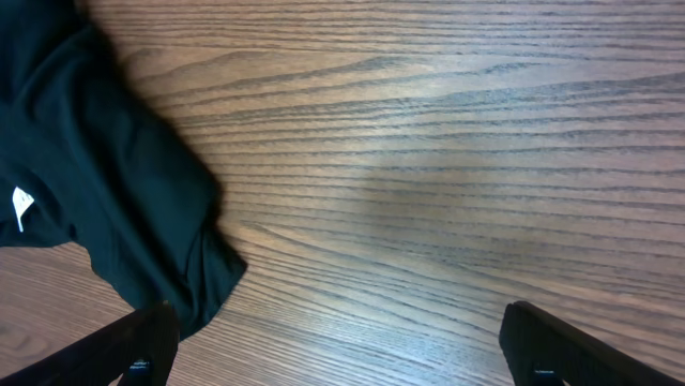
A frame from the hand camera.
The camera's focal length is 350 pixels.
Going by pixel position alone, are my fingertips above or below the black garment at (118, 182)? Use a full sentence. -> In the image, the fingertips are below the black garment at (118, 182).
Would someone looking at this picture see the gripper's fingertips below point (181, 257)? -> Yes.
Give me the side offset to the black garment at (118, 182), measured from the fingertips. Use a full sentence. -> Taken left-right from the claw, the black garment at (118, 182) is located 0.157 meters to the left.
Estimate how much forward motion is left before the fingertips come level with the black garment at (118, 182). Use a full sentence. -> The along-axis distance from the fingertips to the black garment at (118, 182) works out to 0.151 meters.
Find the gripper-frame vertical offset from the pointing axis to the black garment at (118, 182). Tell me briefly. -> It's 0.025 meters down.
